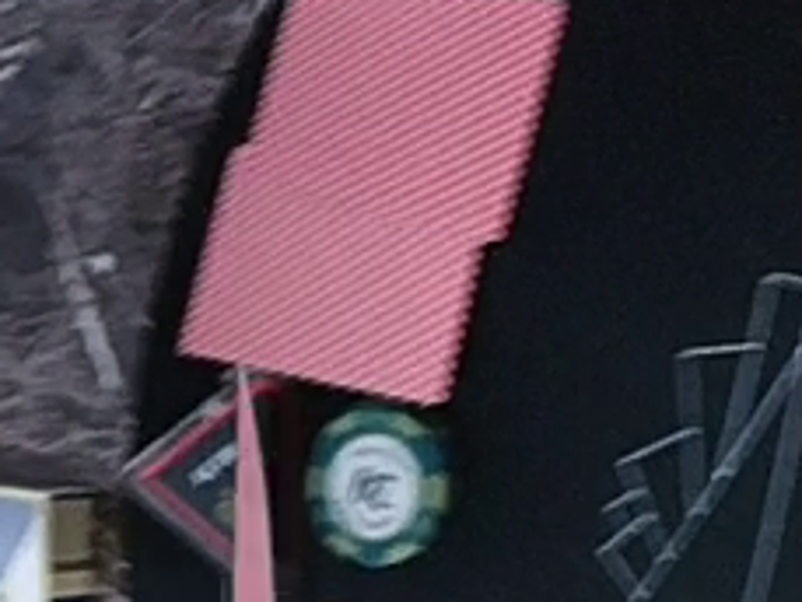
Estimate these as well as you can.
The red-backed card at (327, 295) doesn't move. Which direction in the frame, up or down, does the green chip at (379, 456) have to travel to reach it? Up.
With the gripper camera view in mind, would the red-backed card be narrower than 3 in? Yes.
